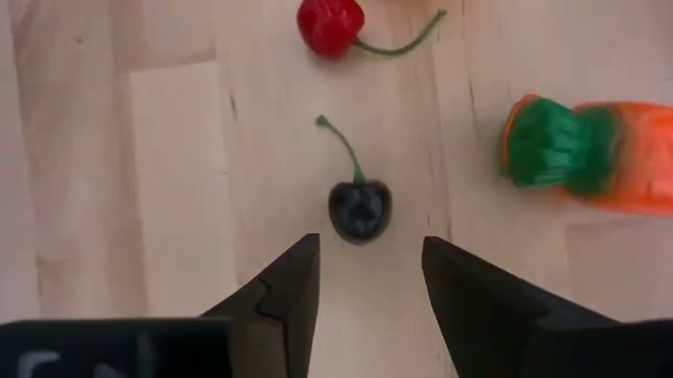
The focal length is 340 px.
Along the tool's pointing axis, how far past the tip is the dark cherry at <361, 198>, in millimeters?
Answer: 25mm
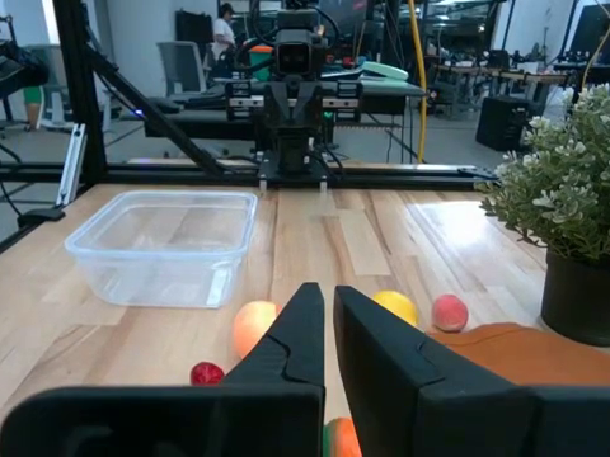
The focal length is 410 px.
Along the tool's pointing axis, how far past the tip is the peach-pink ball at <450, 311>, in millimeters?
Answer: 229mm
